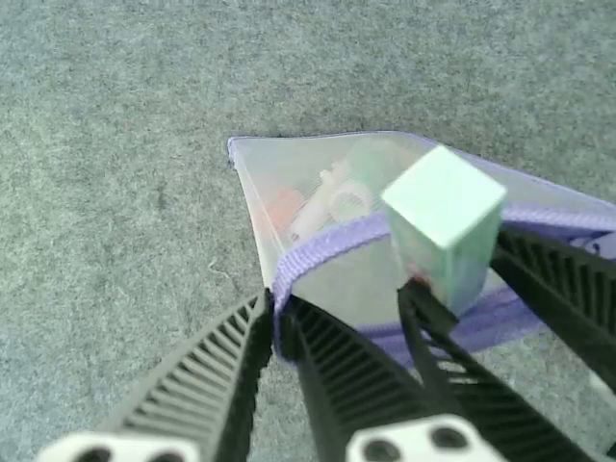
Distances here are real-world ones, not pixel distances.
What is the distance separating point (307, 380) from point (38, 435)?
0.27m

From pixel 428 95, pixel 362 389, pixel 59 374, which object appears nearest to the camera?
pixel 362 389

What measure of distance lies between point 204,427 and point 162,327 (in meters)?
0.23

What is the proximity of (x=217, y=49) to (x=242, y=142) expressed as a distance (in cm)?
7.5

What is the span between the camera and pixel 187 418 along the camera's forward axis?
3.26 inches

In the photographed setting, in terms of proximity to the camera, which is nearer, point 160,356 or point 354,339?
point 354,339

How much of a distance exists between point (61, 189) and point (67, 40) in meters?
0.11

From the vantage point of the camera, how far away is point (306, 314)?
0.12 metres

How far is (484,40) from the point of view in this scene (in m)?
0.34

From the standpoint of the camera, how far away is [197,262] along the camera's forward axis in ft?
0.99

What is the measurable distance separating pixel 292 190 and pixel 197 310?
10.5cm

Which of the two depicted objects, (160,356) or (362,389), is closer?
(362,389)

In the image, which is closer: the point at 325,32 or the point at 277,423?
the point at 277,423

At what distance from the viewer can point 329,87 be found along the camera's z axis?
326 mm

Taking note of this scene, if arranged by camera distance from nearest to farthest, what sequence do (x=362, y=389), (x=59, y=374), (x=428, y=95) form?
(x=362, y=389), (x=59, y=374), (x=428, y=95)

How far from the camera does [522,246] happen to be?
118 millimetres

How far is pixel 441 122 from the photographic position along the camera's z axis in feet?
1.07

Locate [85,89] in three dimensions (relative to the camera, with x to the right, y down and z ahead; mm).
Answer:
(-161, -103, 318)

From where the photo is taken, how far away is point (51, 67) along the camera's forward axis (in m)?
0.32

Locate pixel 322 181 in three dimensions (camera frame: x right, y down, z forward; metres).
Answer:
(0.012, -0.034, 0.297)

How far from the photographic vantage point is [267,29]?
1.083 ft

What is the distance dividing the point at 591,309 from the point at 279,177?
0.22 m

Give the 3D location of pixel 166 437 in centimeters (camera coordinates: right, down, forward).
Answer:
(-2.5, 3.6, 7.7)
